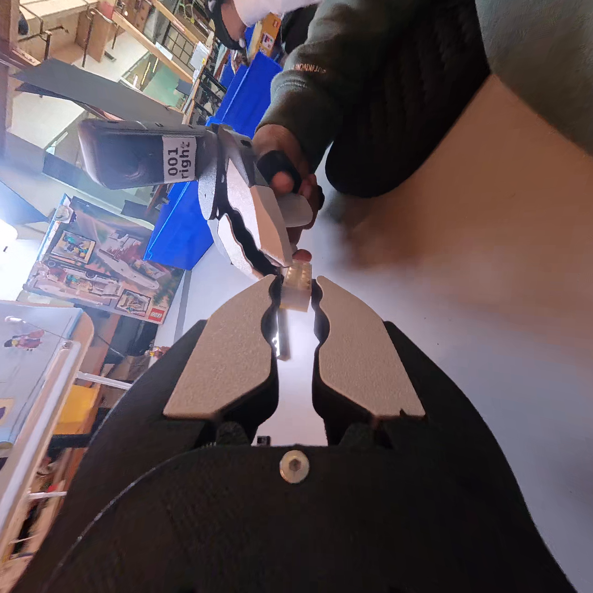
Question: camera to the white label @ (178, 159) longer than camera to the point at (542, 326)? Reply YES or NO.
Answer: YES

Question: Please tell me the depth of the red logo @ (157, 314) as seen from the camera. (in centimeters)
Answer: About 64.3 centimeters

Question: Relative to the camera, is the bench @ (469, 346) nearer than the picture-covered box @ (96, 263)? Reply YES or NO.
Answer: YES

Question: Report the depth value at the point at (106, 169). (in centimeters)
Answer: About 17.9 centimeters

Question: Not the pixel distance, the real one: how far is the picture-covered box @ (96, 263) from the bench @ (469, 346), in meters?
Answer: About 0.701 meters

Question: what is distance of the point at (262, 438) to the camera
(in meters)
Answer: About 0.228 meters

